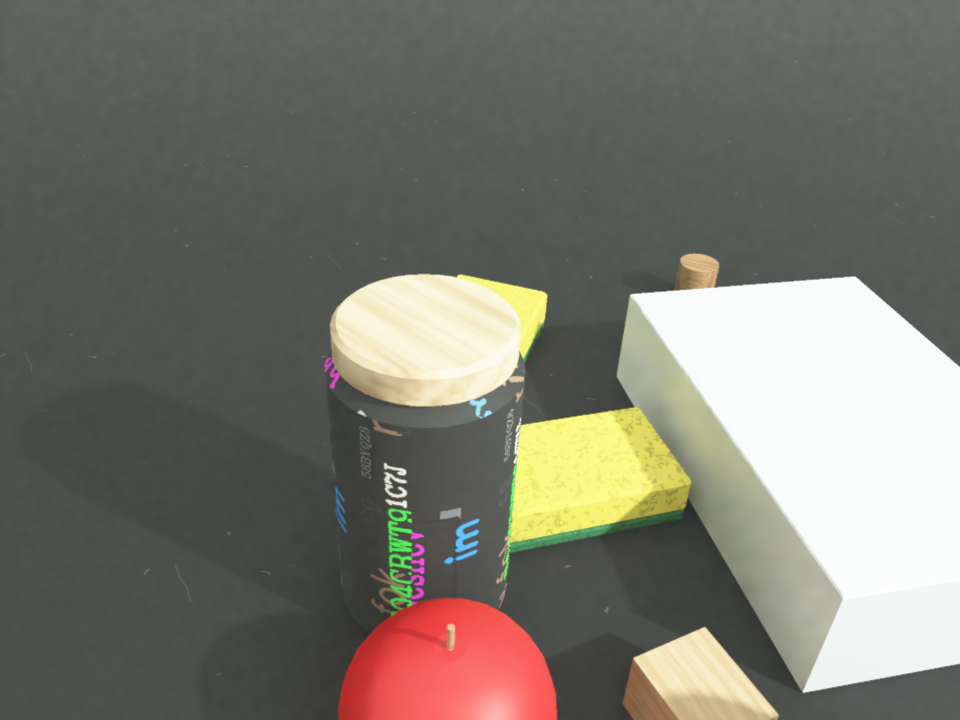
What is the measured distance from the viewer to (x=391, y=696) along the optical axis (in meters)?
0.270

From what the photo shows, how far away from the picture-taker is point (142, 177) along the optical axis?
74.1 cm

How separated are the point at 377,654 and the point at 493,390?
9.6 centimetres

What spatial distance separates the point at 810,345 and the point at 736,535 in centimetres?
12.3

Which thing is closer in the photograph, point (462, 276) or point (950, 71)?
point (462, 276)

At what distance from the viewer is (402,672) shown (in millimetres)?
274

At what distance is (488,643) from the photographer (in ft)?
0.927

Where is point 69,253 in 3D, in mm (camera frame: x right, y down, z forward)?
(-301, -78, 625)

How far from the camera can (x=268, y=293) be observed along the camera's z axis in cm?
59.1

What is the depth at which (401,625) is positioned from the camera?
11.44 inches

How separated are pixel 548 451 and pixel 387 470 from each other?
144 millimetres

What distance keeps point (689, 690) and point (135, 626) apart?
229 millimetres

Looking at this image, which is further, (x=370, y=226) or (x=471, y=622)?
(x=370, y=226)

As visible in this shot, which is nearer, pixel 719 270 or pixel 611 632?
pixel 611 632

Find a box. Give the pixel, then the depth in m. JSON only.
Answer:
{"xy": [814, 464], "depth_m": 0.376}

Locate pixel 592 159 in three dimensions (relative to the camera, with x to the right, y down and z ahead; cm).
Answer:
(10.8, -19.3, 81.9)

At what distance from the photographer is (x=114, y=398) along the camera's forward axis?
489mm

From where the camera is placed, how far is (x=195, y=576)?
386 mm
